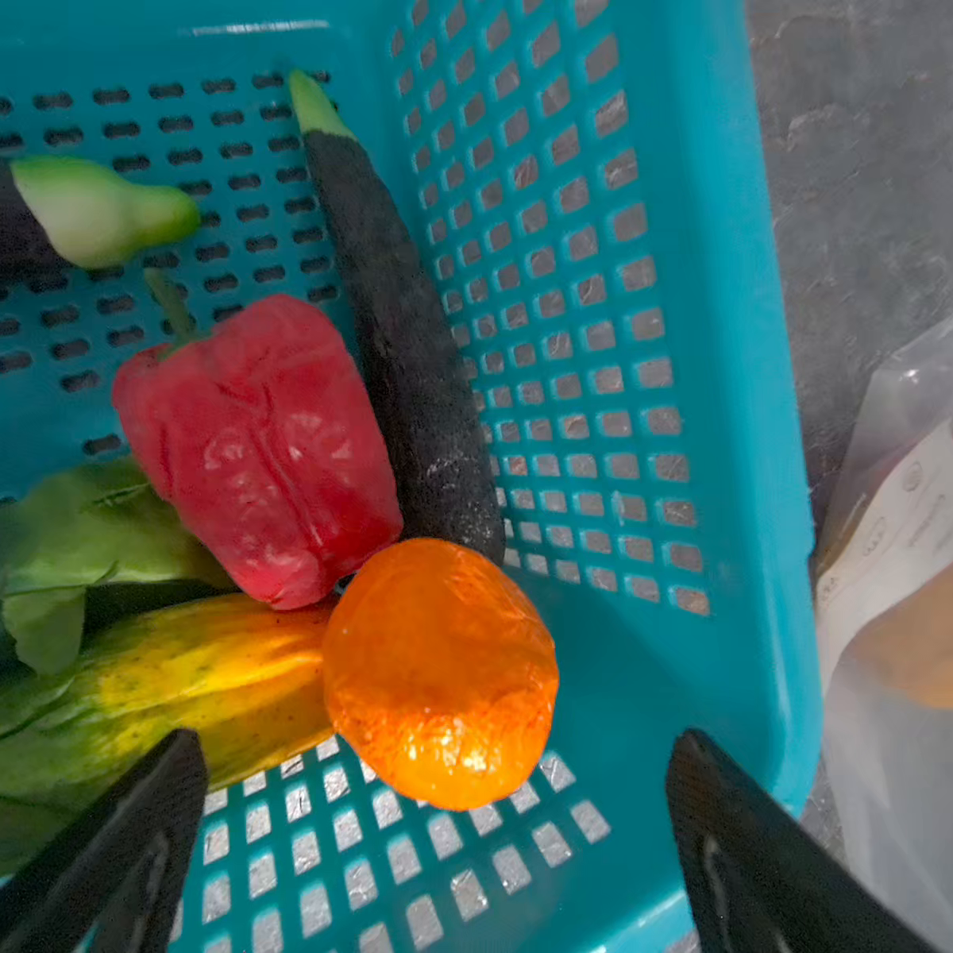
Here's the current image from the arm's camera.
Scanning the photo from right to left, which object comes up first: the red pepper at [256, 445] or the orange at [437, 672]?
the orange
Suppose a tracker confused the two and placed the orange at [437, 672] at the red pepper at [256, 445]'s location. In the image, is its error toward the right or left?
left
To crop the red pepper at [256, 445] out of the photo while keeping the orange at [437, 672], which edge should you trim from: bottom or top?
top
